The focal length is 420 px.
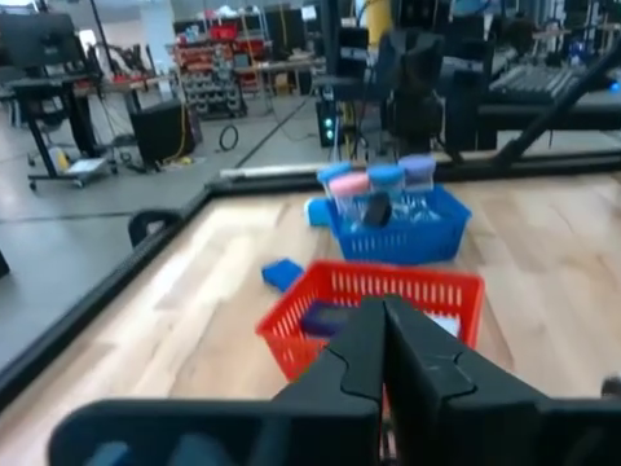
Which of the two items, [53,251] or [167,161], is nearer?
[53,251]

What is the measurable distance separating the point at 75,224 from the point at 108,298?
3.06 meters

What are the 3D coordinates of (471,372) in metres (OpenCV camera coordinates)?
(0.025, 0.021, 0.062)

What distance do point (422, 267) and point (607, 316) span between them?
0.18m

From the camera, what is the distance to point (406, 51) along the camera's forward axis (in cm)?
43.6

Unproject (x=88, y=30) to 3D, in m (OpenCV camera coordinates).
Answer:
(-2.282, -2.093, 4.505)

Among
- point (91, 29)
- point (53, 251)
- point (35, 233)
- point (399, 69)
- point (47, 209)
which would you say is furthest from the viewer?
point (91, 29)

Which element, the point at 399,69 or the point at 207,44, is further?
the point at 207,44

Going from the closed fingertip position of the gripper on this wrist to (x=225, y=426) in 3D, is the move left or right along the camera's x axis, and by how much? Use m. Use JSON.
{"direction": "left", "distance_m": 0.026}

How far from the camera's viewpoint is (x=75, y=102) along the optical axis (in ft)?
13.22

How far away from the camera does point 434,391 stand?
6.1 centimetres

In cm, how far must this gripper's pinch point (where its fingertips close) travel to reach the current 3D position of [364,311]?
1.8

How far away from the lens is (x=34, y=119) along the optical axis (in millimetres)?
3790

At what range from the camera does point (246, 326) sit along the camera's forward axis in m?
0.41

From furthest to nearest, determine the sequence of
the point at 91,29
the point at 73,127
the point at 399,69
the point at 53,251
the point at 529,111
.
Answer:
the point at 91,29 → the point at 73,127 → the point at 53,251 → the point at 529,111 → the point at 399,69

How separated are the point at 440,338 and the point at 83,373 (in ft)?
1.29

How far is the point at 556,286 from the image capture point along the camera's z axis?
1.295ft

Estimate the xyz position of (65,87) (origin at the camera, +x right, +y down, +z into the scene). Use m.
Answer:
(-2.128, -1.269, 3.814)

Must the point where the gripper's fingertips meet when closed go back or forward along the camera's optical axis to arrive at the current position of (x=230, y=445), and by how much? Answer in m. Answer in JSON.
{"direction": "back", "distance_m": 0.073}

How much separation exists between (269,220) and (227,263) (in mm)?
128

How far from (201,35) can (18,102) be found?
1.97 metres

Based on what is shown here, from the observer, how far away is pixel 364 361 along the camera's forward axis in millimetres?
67

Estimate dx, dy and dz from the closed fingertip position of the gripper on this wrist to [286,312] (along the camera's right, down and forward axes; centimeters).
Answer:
(-3.8, 4.5, 23.4)

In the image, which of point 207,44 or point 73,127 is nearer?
point 73,127

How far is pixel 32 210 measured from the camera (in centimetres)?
355.8

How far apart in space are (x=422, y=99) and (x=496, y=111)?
38.1 centimetres

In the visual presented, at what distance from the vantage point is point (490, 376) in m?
0.06
